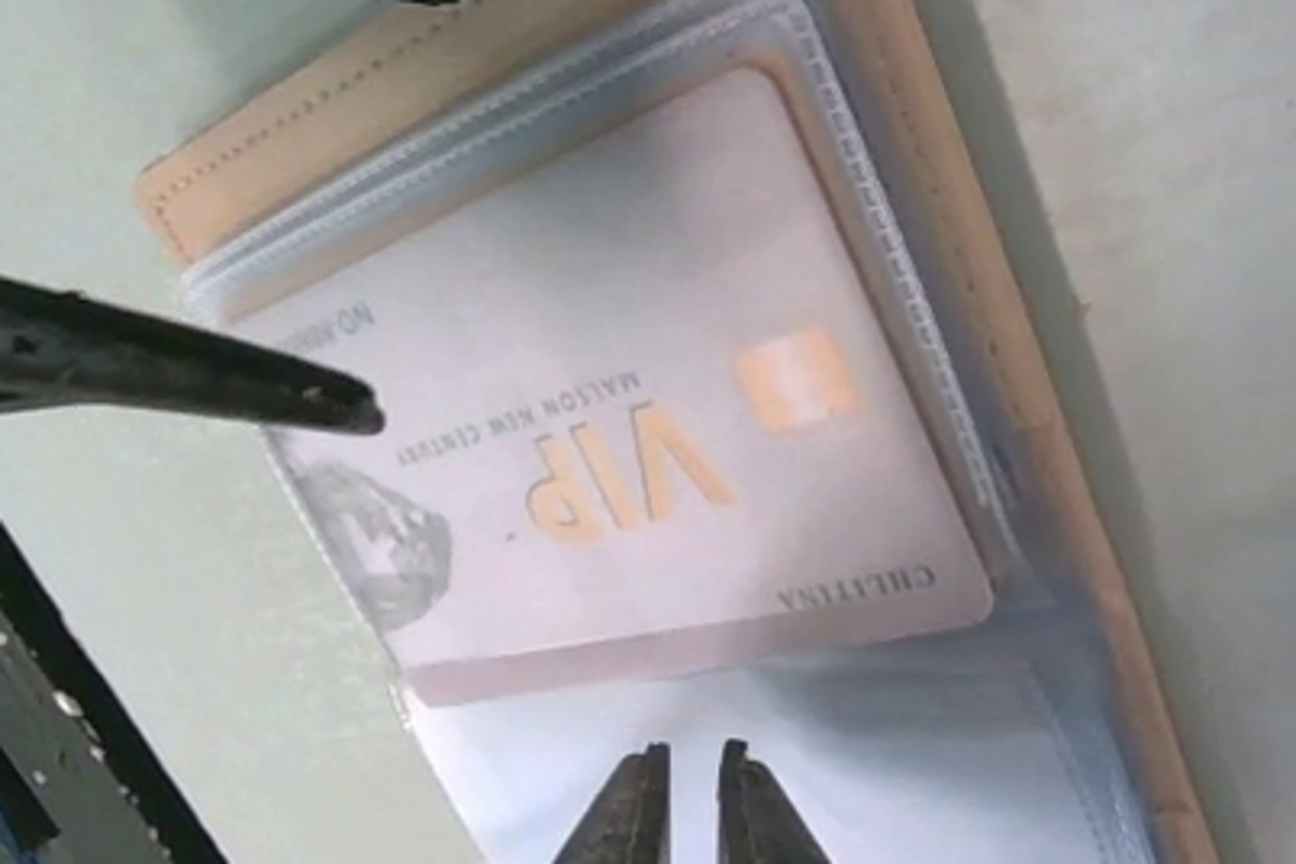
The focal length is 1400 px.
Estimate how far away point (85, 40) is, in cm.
17.1
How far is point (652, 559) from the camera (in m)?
0.154
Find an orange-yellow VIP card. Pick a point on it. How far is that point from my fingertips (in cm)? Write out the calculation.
Where the fingertips would meet: pixel (690, 781), depth ≈ 14.9 cm
Orange-yellow VIP card: pixel (639, 501), depth ≈ 15.0 cm
Forward = object depth - fingertip depth = 15.0 - 14.9 = 0.1 cm
Right of the fingertips ≈ -0.5 cm
Down from the fingertips ≈ -3.0 cm
Straight-line distance = √(forward² + right² + down²) = √(0.1² + (-0.5)² + (-3.0)²) = 3.0 cm
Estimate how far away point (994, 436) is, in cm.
12.9
